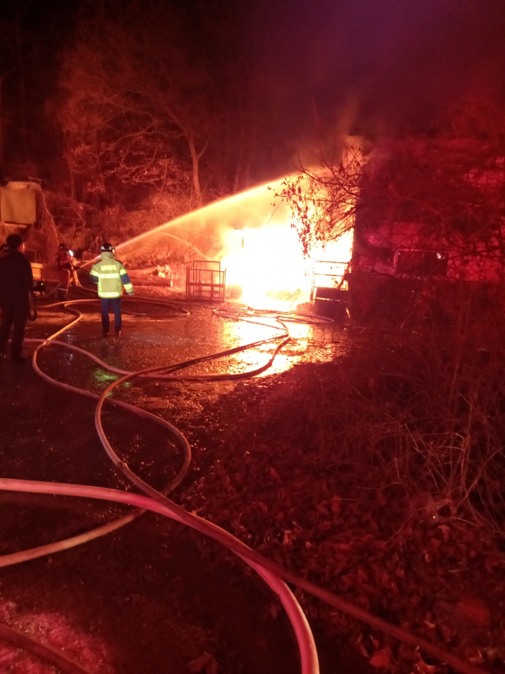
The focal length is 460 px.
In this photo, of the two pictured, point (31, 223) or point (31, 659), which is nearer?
point (31, 659)

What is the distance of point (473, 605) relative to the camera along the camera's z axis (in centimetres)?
267

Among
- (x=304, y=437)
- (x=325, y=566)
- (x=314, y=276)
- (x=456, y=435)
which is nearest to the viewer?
(x=325, y=566)

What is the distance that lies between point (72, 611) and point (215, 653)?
0.81 m

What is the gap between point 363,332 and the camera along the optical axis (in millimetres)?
5387

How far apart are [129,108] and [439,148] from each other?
62.3ft

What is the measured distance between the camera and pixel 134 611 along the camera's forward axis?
254cm

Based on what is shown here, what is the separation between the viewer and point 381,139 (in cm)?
516

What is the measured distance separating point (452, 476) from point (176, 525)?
6.62ft

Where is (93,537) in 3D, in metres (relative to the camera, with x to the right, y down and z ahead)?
(-1.05, 1.32, 3.04)

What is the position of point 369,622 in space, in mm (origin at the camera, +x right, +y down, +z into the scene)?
(610, 1484, 2406)

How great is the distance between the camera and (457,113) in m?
4.52

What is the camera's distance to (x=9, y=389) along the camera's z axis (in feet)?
19.0

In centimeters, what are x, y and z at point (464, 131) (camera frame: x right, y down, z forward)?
(196, -190, 428)

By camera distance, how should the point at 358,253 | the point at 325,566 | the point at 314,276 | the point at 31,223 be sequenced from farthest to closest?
the point at 31,223
the point at 314,276
the point at 358,253
the point at 325,566

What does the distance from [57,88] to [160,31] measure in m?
6.79

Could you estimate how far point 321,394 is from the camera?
5.00 meters

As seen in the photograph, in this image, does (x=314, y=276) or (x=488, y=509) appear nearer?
(x=488, y=509)

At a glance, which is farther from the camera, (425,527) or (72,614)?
(425,527)

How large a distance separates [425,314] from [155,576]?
143 inches

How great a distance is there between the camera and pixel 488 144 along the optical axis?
4012 mm

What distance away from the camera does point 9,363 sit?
6.79 meters

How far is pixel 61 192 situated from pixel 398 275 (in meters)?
22.3
